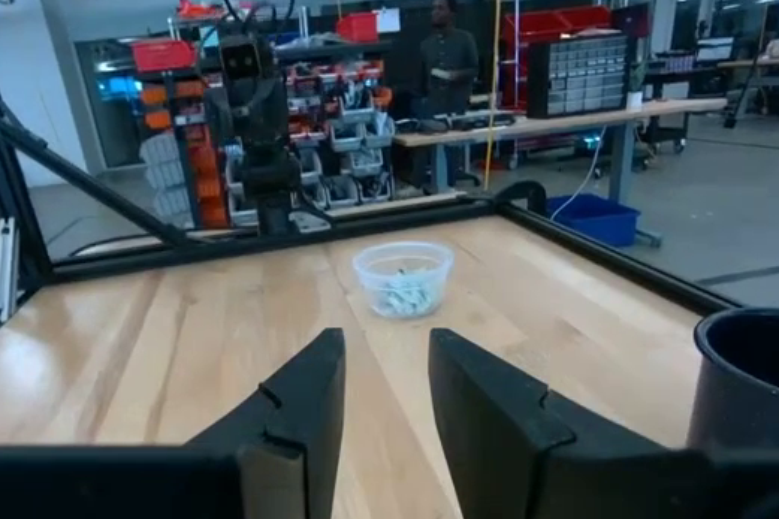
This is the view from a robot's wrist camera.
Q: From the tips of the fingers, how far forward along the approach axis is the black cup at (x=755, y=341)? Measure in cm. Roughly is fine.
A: Around 15 cm.
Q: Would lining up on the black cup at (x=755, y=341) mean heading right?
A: Yes.
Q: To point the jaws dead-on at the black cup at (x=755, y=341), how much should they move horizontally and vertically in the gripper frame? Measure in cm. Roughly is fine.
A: Right by 23 cm; down by 8 cm.
